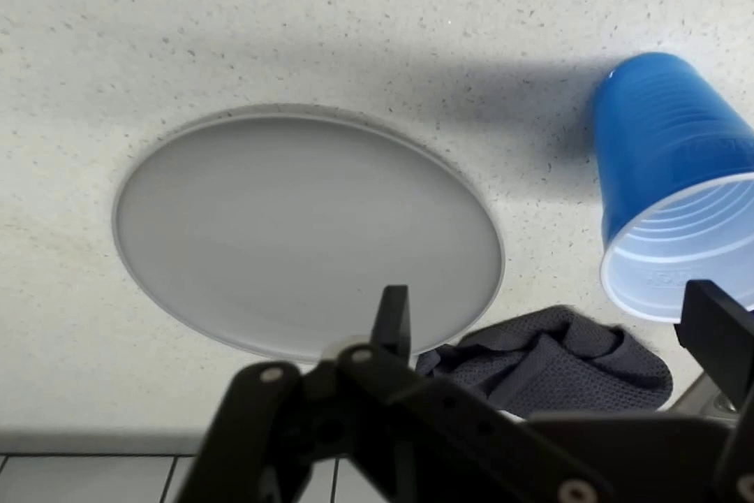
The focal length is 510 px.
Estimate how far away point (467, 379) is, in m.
0.45
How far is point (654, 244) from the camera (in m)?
0.26
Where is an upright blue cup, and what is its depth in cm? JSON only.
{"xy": [662, 133], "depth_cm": 20.9}
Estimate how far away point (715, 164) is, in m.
0.18
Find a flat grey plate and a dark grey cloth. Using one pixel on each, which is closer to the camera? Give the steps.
Flat grey plate: at (299, 231), depth ≈ 35.3 cm
Dark grey cloth: at (564, 371), depth ≈ 43.2 cm
Comparison: 35.3 < 43.2
Answer: flat grey plate
